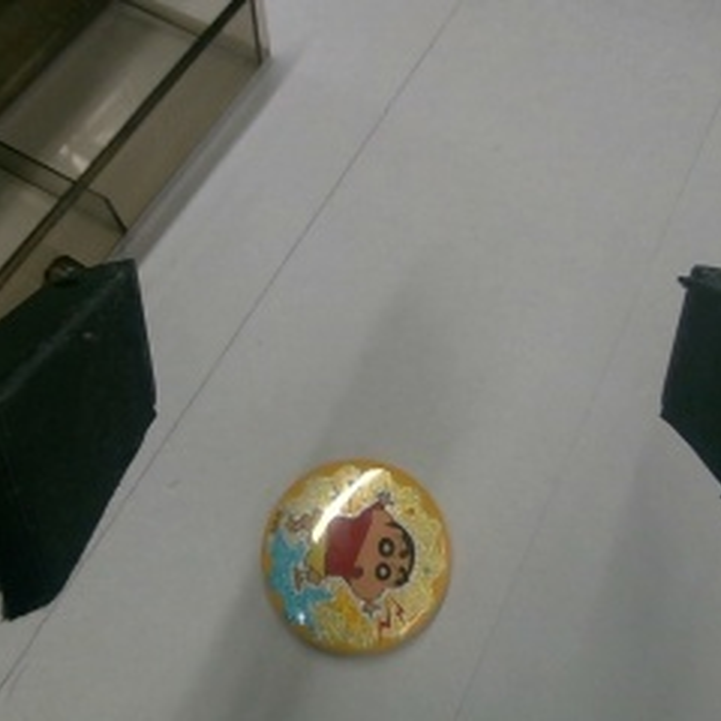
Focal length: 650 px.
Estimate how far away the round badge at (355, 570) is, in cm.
14.6
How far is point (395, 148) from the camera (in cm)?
20.0
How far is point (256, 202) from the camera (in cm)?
19.2
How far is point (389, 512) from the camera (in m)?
0.15
